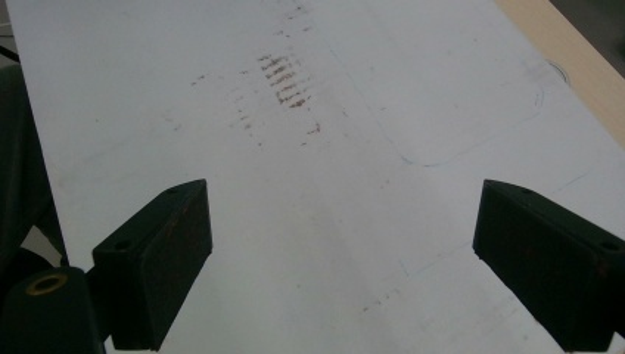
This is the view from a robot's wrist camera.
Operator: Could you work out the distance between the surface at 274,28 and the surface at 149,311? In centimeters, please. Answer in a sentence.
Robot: The direct distance between the surface at 274,28 and the surface at 149,311 works out to 34.4 cm.
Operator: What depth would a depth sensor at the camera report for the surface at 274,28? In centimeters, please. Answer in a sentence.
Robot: From the lens, the surface at 274,28 is about 35.1 cm away.
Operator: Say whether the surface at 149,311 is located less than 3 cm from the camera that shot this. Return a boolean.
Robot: False
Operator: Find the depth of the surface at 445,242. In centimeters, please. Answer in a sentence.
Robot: From the lens, the surface at 445,242 is about 27.9 cm away.
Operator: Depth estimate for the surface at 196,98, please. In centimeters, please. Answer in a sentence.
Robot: In camera coordinates, the surface at 196,98 has a depth of 32.2 cm.
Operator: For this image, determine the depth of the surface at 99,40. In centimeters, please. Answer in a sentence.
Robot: From the viewpoint of this photo, the surface at 99,40 is 34.3 cm away.
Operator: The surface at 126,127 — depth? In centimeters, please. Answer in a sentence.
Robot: The estimated depth of the surface at 126,127 from the camera is 31.0 cm.
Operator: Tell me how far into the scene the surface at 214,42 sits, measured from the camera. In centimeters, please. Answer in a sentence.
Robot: The photo places the surface at 214,42 at a depth of 34.4 cm.
